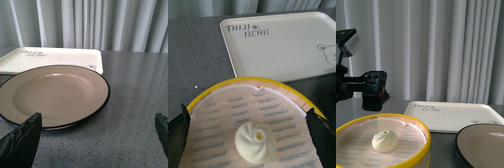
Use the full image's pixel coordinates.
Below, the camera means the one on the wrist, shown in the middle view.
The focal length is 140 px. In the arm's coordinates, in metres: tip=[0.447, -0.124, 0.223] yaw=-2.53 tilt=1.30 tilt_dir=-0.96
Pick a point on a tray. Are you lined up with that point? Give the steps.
Tray: at (280, 46)
Where the gripper would land, going straight down: (236, 164)
Error right in the picture ≈ 0.124 m
Error up in the picture ≈ 0.303 m
Picture right, in the arm's axes = (cos(yaw), sin(yaw)) = (cos(-2.53), sin(-2.53)) = (-0.819, -0.574)
Picture up, in the arm's axes = (-sin(yaw), cos(yaw)) = (0.574, -0.819)
Move = error right × picture right + error up × picture up = 0.124 × (-0.819, -0.574) + 0.303 × (0.574, -0.819) = (0.072, -0.319) m
Goal = tip + move = (0.447, -0.124) + (0.072, -0.319) = (0.519, -0.443) m
Length of the move = √(0.072² + (-0.319)²) = 0.327 m
Lined up (within 0.02 m)? 0.327 ≥ 0.02, so no
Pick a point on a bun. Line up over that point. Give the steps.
Bun: at (255, 141)
Where the gripper would land, going straight down: (236, 164)
Error right in the picture ≈ 0.021 m
Error up in the picture ≈ 0.017 m
Picture right, in the arm's axes = (cos(yaw), sin(yaw)) = (cos(-2.53), sin(-2.53)) = (-0.819, -0.574)
Picture up, in the arm's axes = (-sin(yaw), cos(yaw)) = (0.574, -0.819)
Move = error right × picture right + error up × picture up = 0.021 × (-0.819, -0.574) + 0.017 × (0.574, -0.819) = (-0.007, -0.026) m
Goal = tip + move = (0.447, -0.124) + (-0.007, -0.026) = (0.440, -0.150) m
Length of the move = √((-0.007)² + (-0.026)²) = 0.027 m
Lined up before the move (within 0.02 m)? 0.027 ≥ 0.02, so no
